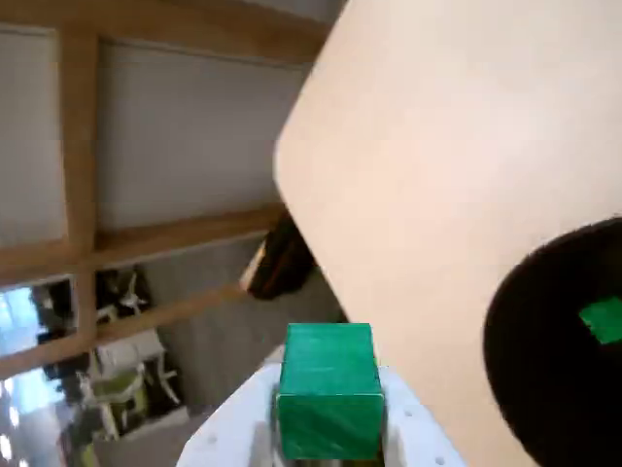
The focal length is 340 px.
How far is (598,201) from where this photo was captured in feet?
0.611

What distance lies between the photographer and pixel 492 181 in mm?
233

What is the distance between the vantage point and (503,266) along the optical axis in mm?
233

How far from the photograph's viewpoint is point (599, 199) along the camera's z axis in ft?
0.609

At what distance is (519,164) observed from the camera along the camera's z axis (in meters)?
0.218

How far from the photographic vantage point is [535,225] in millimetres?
214

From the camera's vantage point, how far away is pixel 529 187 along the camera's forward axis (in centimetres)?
21.5

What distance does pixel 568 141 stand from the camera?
0.195 metres

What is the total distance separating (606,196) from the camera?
0.183m
